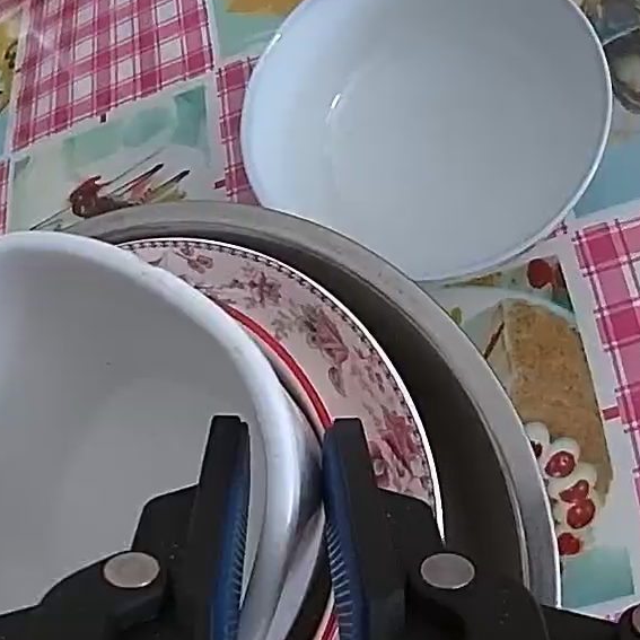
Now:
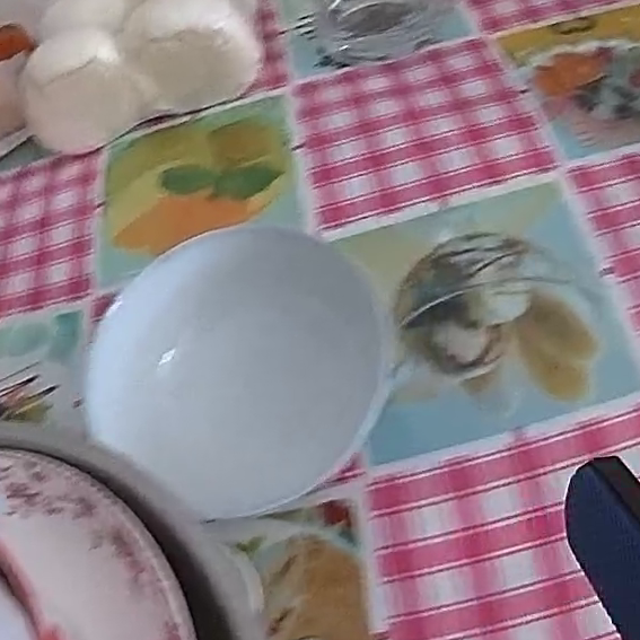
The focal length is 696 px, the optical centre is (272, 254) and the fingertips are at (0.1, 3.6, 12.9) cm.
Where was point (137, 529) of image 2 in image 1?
[334, 309]
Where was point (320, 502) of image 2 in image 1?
[523, 262]
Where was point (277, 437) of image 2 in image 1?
[476, 184]
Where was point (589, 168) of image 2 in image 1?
out of view
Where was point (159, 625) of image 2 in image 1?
[376, 421]
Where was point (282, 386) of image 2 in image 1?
[474, 127]
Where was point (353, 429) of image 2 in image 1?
[583, 166]
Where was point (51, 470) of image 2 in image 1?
[213, 253]
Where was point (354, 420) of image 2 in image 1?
[580, 155]
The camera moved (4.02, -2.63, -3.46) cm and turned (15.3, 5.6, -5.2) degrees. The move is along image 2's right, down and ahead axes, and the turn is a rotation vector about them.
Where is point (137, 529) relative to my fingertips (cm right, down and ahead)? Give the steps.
Same point in image 1: (334, 309)
Lens distortion: too large to triangulate
Estimated depth ≈ 21.2 cm
Right of the camera ≈ -4.4 cm
Down from the camera ≈ 9.0 cm
Offset = (right, down, depth) - fingertips = (-4.4, 9.0, 21.2) - (0.1, 3.6, 12.9) = (-4.5, 5.4, 8.3) cm
If I closed now, would that point be between the fingertips? no
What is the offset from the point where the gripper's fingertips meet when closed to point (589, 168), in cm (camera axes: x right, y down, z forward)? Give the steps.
Same point in image 1: out of view, so can't triangulate
Estimated depth ≈ 31.0 cm
Right of the camera ≈ 15.4 cm
Down from the camera ≈ -4.1 cm
Offset = (right, down, depth) - fingertips = (15.4, -4.1, 31.0) - (0.1, 3.6, 12.9) = (15.3, -7.7, 18.1) cm
If I closed now, would that point be between the fingertips? no
